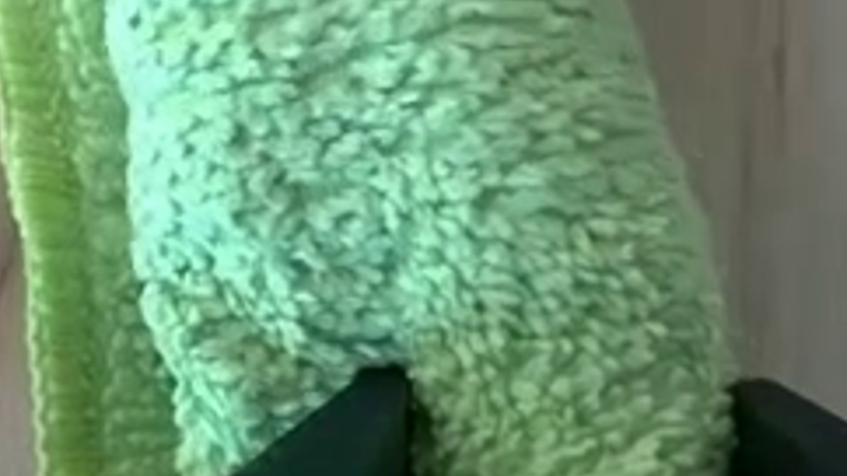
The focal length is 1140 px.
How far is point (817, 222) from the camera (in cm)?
13.6
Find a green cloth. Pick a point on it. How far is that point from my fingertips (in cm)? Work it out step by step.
Where the fingertips would meet: pixel (587, 435), depth ≈ 11.0 cm
Green cloth: pixel (344, 173), depth ≈ 9.7 cm
Ahead = object depth - fingertip depth = 9.7 - 11.0 = -1.3 cm
Right of the fingertips ≈ -2.2 cm
Down from the fingertips ≈ -2.5 cm
Straight-line distance = sqrt(ahead^2 + right^2 + down^2) = sqrt((-1.3)^2 + (-2.2)^2 + (-2.5)^2) = 3.6 cm
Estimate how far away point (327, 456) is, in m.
0.08
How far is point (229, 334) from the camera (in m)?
0.10
